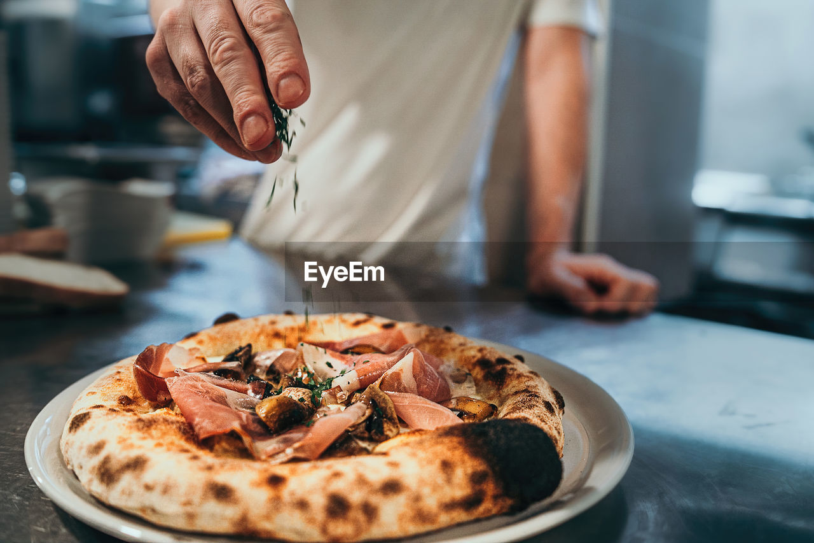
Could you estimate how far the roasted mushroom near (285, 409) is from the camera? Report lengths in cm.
50.4 centimeters

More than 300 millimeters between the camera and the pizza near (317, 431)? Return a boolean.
true

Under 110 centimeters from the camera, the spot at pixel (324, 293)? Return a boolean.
true

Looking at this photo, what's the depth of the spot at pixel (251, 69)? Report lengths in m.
0.554 meters

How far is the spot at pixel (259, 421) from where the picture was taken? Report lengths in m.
0.506 meters

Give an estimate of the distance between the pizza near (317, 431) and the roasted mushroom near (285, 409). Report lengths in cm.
3.2 centimeters

